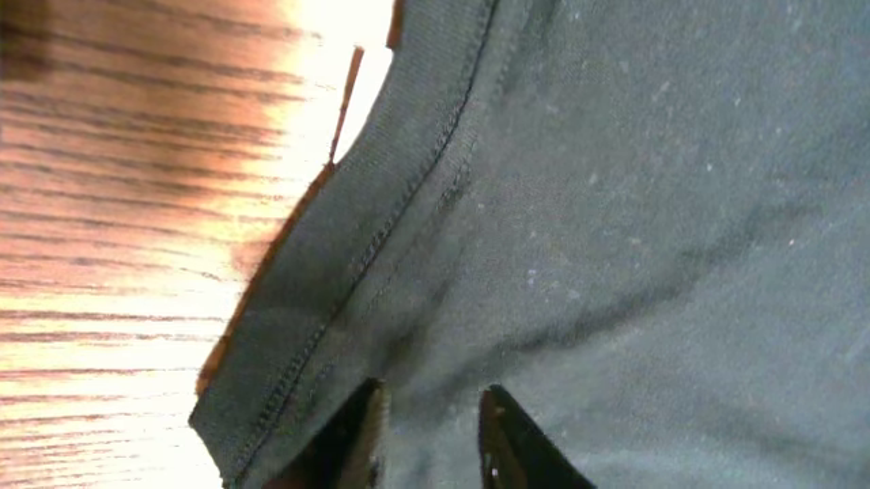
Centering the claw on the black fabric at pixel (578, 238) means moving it 4.2cm right and 1.8cm up.
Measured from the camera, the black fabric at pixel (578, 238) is 12.7cm away.
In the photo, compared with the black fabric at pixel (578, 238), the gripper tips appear lower.
